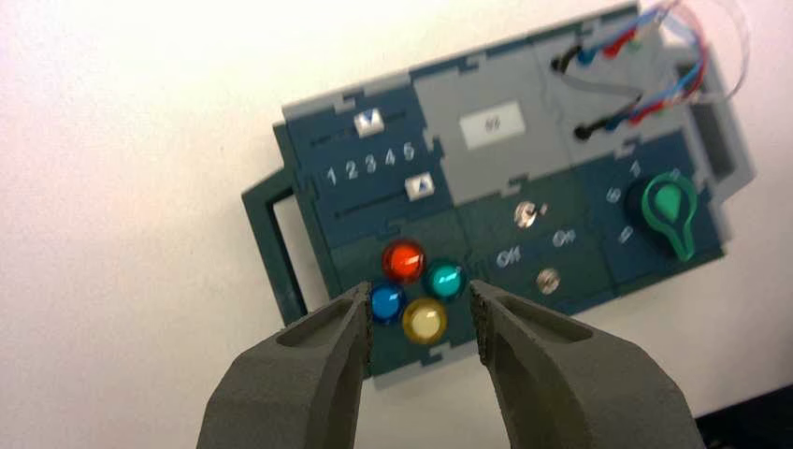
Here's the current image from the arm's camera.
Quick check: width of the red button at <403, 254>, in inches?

Approximately 1.2 in

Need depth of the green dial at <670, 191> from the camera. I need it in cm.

Approximately 30.0 cm

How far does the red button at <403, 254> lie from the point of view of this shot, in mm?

Approximately 293 mm

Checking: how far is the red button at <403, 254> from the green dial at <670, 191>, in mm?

Approximately 204 mm

